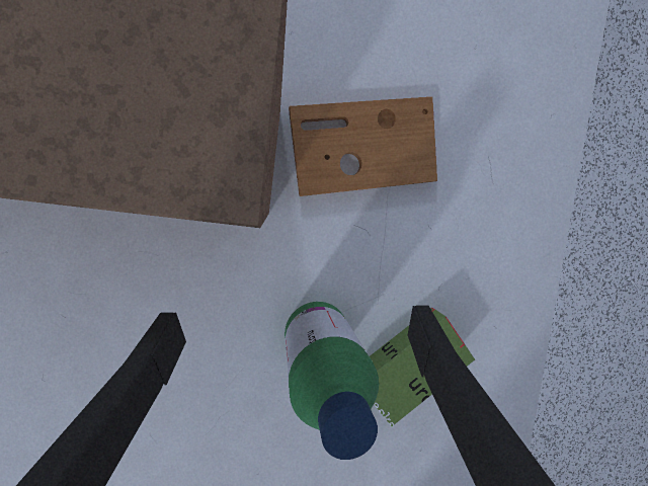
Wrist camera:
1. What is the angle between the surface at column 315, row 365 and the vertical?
33°
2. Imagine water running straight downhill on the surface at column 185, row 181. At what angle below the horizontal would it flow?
0°
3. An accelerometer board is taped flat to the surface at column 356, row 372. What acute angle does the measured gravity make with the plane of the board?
33°
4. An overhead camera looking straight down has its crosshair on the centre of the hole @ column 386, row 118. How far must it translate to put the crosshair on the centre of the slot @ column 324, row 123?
2 in
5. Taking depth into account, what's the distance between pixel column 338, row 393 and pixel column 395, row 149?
8 in
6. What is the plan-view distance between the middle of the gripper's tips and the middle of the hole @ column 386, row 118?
6 in
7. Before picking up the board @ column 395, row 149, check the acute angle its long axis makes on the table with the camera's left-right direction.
6°
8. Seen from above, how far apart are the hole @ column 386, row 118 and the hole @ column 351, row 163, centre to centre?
2 in
